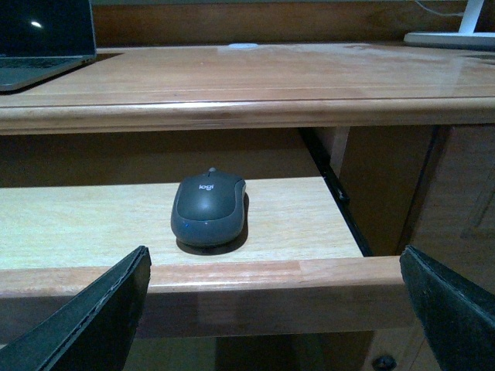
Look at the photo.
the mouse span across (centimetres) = 5.5
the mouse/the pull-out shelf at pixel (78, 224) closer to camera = mouse
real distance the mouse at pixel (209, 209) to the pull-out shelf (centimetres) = 12.4
